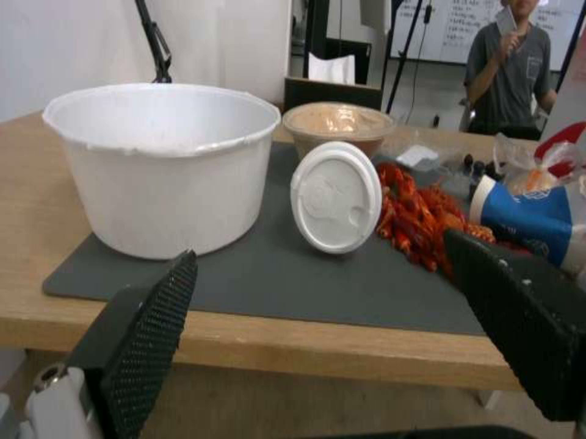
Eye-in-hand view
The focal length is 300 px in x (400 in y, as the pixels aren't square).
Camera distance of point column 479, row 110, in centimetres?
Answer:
187.2
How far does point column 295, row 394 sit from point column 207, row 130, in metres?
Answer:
0.876
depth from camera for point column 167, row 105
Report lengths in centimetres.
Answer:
44.1
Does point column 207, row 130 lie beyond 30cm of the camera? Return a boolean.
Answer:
True
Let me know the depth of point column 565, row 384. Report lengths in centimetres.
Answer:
6.9
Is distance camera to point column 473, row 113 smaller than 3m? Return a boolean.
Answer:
True
